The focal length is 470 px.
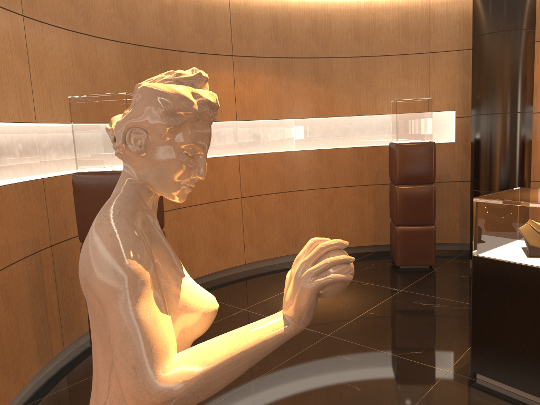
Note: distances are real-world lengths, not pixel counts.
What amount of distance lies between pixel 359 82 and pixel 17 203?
14.3 ft

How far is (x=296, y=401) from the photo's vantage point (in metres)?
2.98

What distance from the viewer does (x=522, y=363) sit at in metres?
2.84

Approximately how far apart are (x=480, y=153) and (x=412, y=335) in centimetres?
239

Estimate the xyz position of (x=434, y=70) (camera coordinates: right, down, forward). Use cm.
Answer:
(211, -169, 599)

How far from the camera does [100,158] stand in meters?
3.11

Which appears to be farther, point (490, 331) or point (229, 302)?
point (229, 302)

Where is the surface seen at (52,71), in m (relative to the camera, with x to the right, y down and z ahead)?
(-1.67, -1.01, 3.60)

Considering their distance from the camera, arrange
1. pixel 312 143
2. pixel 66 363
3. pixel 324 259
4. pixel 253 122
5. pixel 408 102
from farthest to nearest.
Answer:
pixel 312 143
pixel 253 122
pixel 408 102
pixel 66 363
pixel 324 259

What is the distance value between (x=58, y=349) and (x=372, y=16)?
5130 mm

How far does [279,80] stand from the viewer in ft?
18.9

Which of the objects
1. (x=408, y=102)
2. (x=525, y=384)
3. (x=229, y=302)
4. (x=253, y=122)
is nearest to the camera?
(x=525, y=384)

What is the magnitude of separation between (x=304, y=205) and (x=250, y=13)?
2.43 meters

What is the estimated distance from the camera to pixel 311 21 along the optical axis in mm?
5829

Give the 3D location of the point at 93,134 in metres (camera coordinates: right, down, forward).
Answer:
(-1.17, -0.45, 3.09)

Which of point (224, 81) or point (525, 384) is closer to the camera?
point (525, 384)

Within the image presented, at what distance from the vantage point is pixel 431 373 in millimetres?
3221

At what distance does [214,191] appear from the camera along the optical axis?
5.42 metres

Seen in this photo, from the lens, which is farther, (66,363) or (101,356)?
(66,363)

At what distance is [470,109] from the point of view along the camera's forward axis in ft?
19.5

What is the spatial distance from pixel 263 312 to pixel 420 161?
2512 millimetres

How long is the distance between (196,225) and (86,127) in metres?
2.34

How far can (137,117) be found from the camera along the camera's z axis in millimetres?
888
